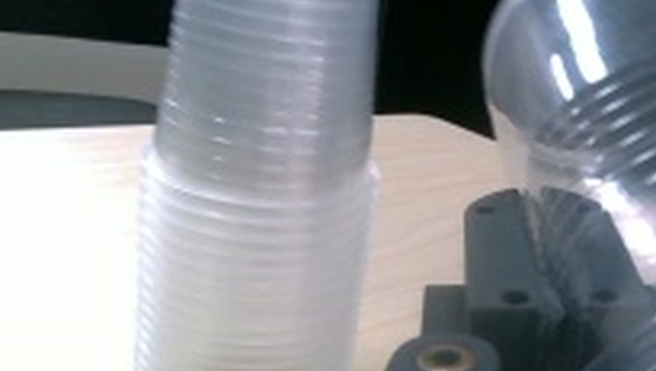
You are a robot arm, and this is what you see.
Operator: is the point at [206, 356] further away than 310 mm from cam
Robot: No.
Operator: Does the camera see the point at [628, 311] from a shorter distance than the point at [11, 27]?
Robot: Yes.
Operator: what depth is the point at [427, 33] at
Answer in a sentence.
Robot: The depth is 1535 mm.
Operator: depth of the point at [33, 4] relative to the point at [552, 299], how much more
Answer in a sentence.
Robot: The point at [33, 4] is farther by 910 mm.
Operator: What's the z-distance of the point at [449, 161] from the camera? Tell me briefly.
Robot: About 582 mm from the camera.
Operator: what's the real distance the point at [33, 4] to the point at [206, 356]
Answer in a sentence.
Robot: I'd say 898 mm.
